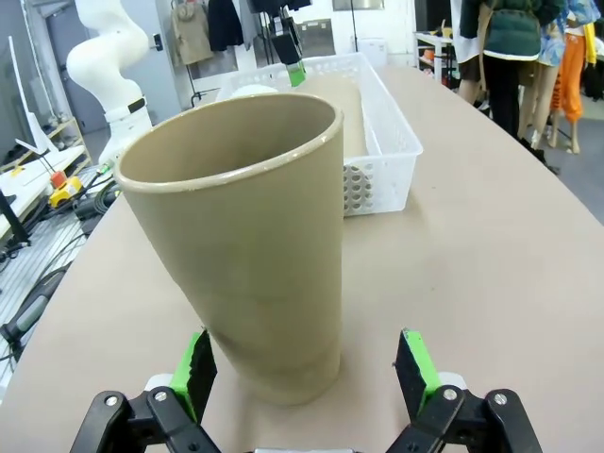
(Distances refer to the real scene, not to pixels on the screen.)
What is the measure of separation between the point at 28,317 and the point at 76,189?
454 mm

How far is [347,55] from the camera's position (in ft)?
1.49

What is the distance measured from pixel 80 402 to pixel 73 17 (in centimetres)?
508.0

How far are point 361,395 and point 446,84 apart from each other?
3.00m

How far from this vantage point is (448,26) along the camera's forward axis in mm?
2552

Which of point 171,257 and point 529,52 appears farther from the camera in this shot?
point 529,52

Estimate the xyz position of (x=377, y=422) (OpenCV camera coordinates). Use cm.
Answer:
(4.4, 10.7, 17.8)

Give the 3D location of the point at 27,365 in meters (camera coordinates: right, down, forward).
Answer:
(-0.254, 0.117, 0.229)

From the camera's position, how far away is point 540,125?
1.71 metres

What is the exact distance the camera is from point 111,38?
62.7cm

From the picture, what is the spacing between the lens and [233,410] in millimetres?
195

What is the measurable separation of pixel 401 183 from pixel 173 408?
0.27 metres

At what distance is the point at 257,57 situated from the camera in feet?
11.55

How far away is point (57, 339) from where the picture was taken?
0.25m

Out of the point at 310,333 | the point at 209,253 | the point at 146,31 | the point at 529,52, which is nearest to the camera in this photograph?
the point at 209,253

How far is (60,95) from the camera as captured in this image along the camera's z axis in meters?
3.56
